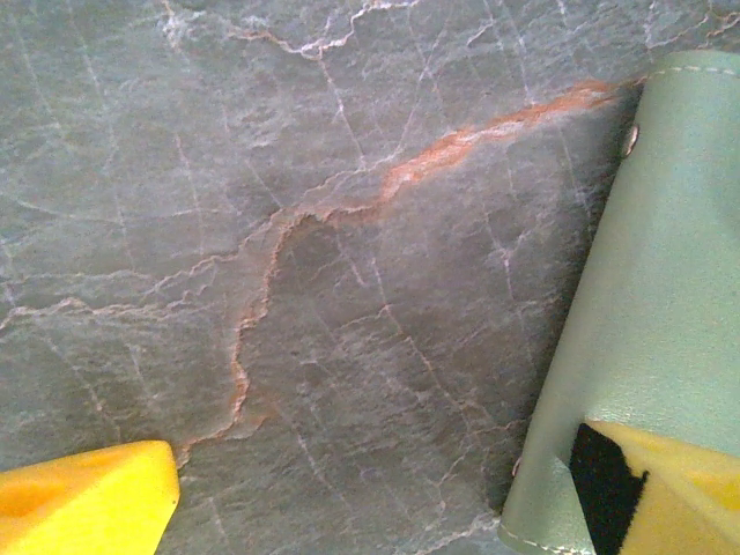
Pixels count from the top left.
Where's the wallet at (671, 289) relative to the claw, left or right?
right
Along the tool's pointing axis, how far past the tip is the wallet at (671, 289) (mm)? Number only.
9
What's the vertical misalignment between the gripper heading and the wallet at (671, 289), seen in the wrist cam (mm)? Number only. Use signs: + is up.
32
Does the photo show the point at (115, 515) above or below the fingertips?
below
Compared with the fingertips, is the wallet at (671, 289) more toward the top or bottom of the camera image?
top
